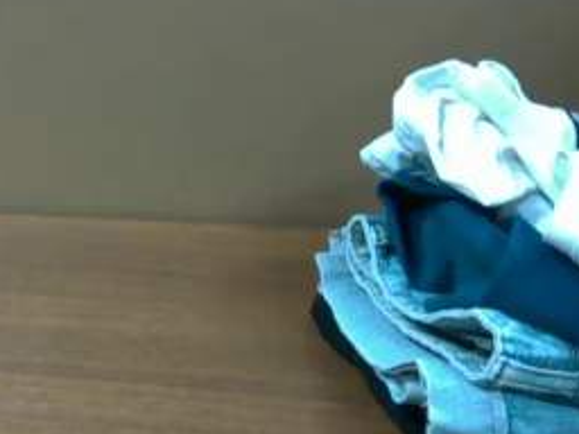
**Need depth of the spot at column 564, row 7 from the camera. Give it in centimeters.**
57.9 centimeters.

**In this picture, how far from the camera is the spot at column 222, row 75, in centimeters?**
Somewhere near 58.8 centimeters.

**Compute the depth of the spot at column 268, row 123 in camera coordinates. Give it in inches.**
About 23.9 inches.

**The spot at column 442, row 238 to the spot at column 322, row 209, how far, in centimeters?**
Roughly 23.3 centimeters.

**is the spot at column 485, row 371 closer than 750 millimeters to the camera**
yep

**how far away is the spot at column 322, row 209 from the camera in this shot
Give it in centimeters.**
Around 64.2 centimeters.

